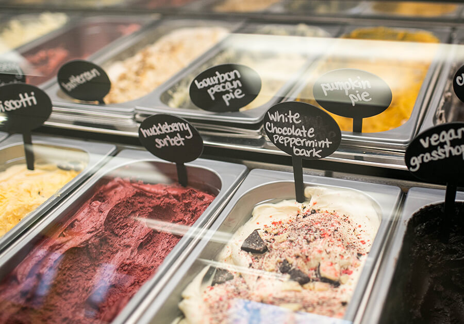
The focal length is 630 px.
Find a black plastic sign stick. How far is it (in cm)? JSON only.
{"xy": [301, 135], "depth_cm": 62.1}
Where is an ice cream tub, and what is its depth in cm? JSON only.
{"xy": [255, 54], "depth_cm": 93.4}
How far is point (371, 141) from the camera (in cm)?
66.7
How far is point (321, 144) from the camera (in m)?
0.618
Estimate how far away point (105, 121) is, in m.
0.774
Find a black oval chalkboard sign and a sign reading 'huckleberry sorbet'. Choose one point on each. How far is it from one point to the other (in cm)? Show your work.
Black oval chalkboard sign: pixel (352, 93), depth ≈ 65.3 cm
Sign reading 'huckleberry sorbet': pixel (171, 141), depth ≈ 67.3 cm
Gap across the image ≈ 19.6 cm
Depth gap = 67.3 − 65.3 = 2.0 cm
Distance = √(gap across the image² + depth gap²) = √(19.6² + 2.0²) = 19.7 cm
